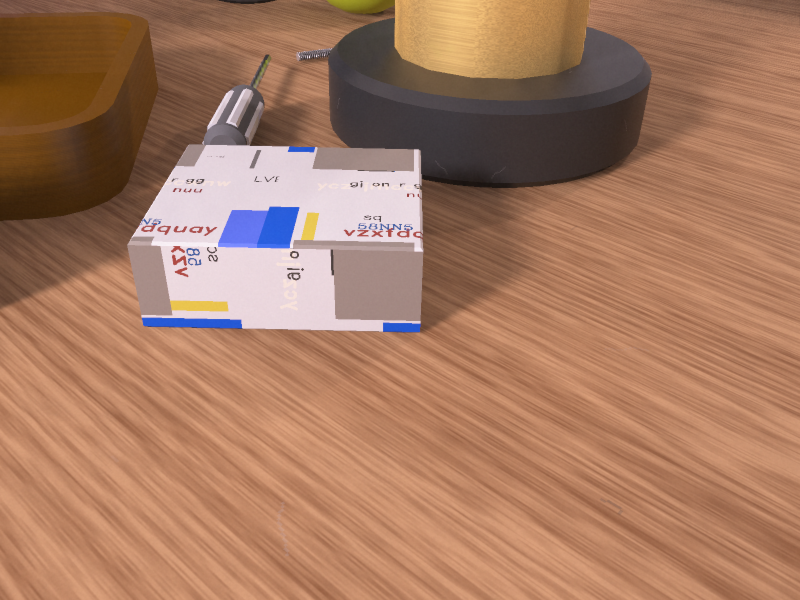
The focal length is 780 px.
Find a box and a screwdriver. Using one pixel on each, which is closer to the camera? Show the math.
Box: pixel (284, 240), depth ≈ 20.8 cm
Screwdriver: pixel (238, 113), depth ≈ 31.6 cm
Compare the depths: 20.8 < 31.6
Closer to the camera: box
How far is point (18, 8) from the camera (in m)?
0.520
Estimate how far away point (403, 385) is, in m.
0.203
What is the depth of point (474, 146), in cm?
29.0
